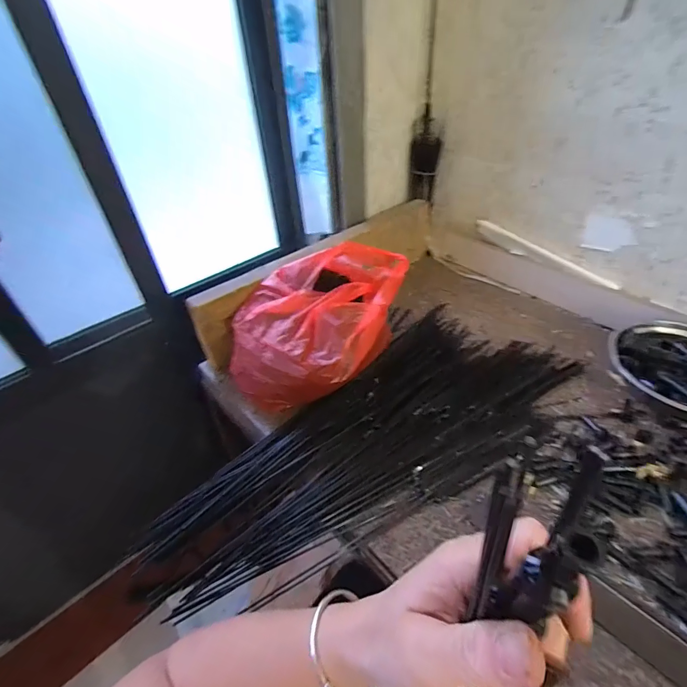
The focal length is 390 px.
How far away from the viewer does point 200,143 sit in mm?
884

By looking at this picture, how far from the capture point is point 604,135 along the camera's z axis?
0.637 metres

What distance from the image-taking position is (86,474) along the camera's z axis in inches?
47.23

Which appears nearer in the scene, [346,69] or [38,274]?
[346,69]

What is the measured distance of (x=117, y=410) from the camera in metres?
1.176

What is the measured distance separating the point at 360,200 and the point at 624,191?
473mm

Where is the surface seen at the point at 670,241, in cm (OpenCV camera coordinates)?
(55.0, -17.2, 65.4)

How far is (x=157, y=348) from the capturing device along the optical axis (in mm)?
1118

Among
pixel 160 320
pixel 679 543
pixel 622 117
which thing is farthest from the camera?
pixel 160 320

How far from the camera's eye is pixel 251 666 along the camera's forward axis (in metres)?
0.268

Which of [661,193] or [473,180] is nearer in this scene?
[661,193]

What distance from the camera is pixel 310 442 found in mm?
548

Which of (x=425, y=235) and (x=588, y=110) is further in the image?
(x=425, y=235)

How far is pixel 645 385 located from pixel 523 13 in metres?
0.625

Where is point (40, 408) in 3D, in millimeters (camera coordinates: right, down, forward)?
(-727, 156, 934)

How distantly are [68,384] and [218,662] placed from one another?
0.916m

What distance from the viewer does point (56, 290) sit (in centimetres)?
93.0

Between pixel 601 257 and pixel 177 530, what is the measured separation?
831 millimetres

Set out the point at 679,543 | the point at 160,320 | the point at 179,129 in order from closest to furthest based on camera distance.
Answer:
the point at 679,543 → the point at 179,129 → the point at 160,320

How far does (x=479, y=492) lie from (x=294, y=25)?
89.1 cm

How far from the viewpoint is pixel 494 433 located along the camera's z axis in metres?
0.553

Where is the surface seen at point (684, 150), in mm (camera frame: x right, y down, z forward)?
(514, -291, 586)

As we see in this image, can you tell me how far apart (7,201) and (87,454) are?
2.519 ft
